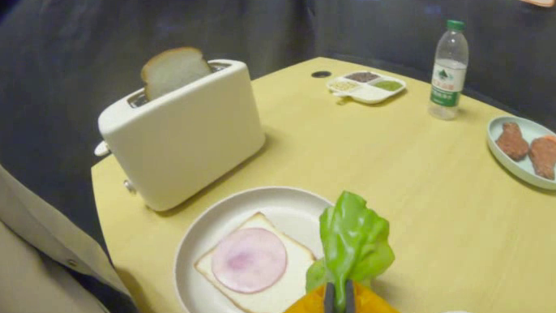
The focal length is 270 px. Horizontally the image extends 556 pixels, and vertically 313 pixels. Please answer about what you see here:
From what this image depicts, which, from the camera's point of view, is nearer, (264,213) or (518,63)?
(264,213)

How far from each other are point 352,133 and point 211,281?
13.63 inches

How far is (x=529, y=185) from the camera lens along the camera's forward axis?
0.892ft

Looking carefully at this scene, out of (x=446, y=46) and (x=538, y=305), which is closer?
(x=538, y=305)

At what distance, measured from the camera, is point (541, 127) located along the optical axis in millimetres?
334

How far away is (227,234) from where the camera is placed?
30.3 centimetres

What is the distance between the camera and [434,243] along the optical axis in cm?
25.2

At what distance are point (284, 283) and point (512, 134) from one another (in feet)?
1.57

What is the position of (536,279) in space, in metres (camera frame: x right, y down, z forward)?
(0.292, 0.160, 0.164)

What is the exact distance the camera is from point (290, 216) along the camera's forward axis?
1.014 ft

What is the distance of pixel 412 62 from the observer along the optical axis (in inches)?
26.85

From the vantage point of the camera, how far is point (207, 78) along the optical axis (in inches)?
12.62

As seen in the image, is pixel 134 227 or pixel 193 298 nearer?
pixel 193 298

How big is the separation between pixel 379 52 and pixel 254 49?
0.42 meters

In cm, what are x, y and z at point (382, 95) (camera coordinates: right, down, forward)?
(21.0, -15.3, 51.5)

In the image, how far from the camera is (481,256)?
0.22 m

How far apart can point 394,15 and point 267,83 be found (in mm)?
440
